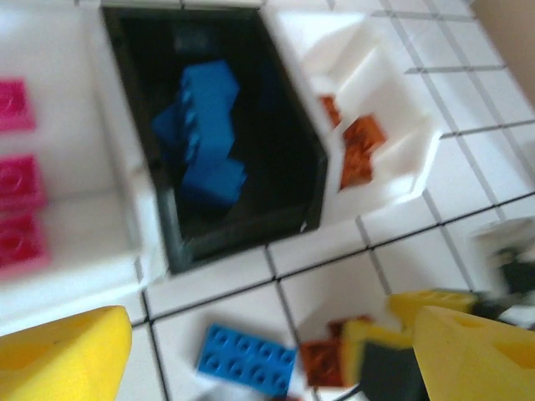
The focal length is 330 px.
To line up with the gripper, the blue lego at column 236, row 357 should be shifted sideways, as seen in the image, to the right.
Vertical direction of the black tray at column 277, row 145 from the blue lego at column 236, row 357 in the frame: up
